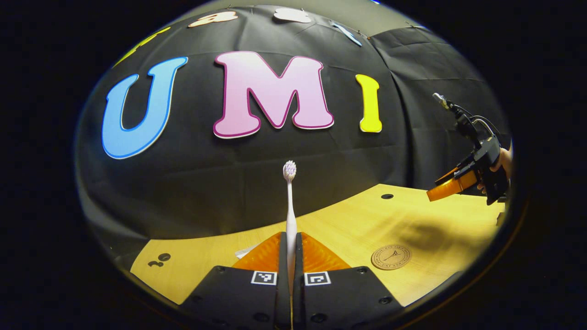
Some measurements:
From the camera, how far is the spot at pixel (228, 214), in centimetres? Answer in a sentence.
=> Relative to the camera, the spot at pixel (228, 214) sits at a depth of 37.4 cm.
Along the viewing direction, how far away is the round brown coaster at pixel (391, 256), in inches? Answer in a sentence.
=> Measured from the camera, the round brown coaster at pixel (391, 256) is 7.4 in away.
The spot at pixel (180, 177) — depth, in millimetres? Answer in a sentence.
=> The range from the camera to the spot at pixel (180, 177) is 298 mm.
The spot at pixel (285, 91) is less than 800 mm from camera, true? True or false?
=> True
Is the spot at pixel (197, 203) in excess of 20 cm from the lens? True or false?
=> True
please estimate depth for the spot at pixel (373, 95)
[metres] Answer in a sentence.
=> Looking through the camera, the spot at pixel (373, 95) is about 0.514 m away.
